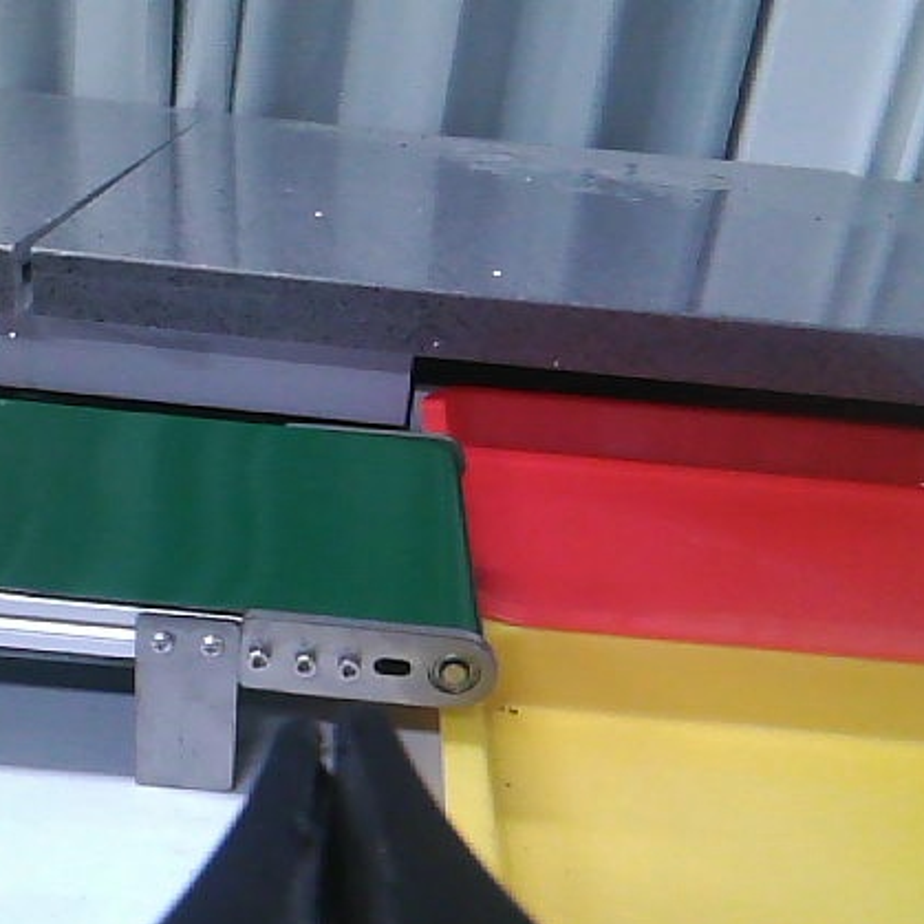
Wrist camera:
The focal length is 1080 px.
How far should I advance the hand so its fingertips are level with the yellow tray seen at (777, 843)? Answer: 20.3 cm.
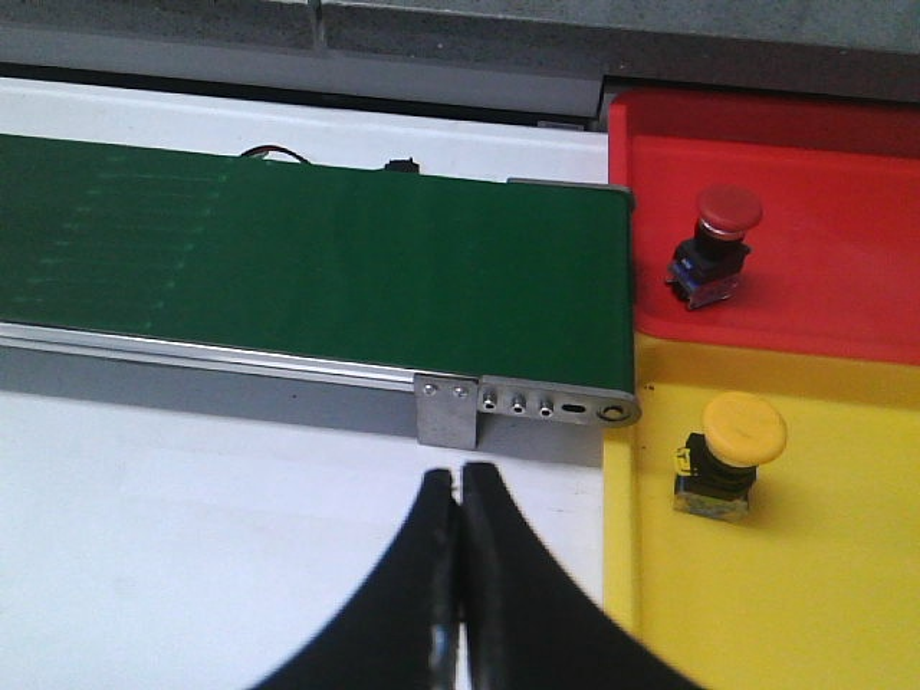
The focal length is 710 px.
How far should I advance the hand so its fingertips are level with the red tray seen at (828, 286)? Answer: 36.1 cm.
